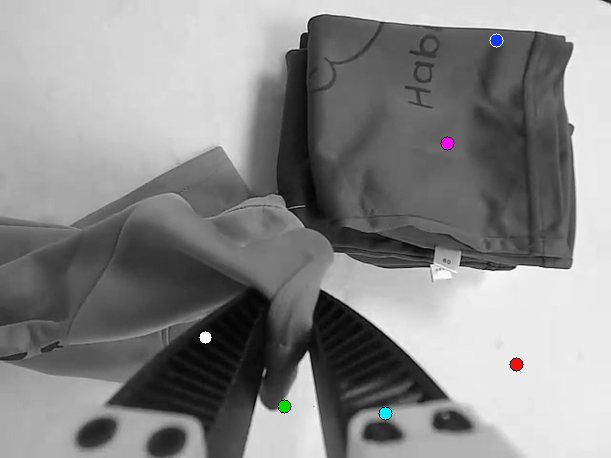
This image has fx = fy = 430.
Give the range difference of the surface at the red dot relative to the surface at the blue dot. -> 47 mm.
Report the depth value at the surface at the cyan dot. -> 76 mm.
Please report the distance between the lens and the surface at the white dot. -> 105 mm.
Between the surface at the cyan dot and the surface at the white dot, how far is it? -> 49 mm.
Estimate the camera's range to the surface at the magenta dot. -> 258 mm.
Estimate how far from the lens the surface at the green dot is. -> 275 mm.
